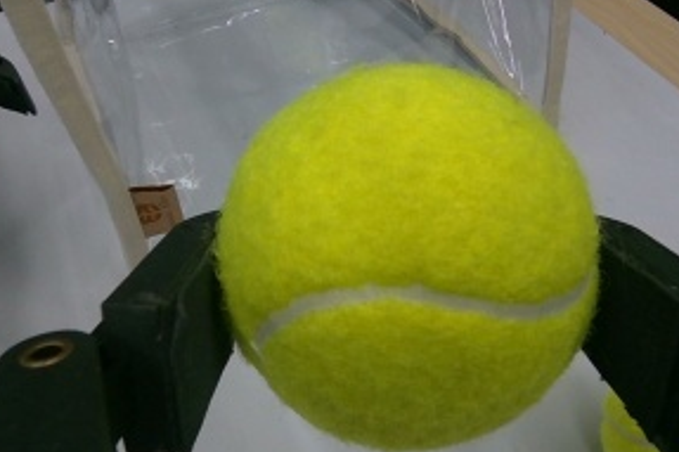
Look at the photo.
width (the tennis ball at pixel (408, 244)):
5.4 centimeters.
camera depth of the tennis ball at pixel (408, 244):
6.1 centimeters.
